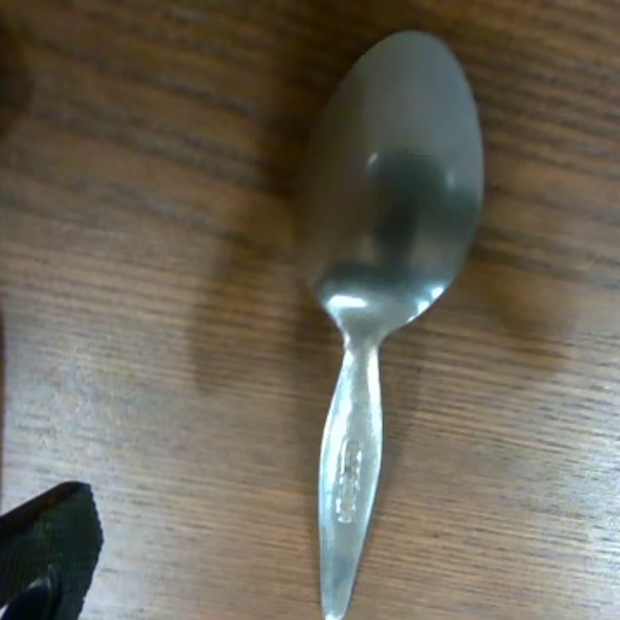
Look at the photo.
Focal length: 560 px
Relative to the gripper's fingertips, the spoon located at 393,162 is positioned 5 mm to the right, 56 mm up and 11 mm forward.
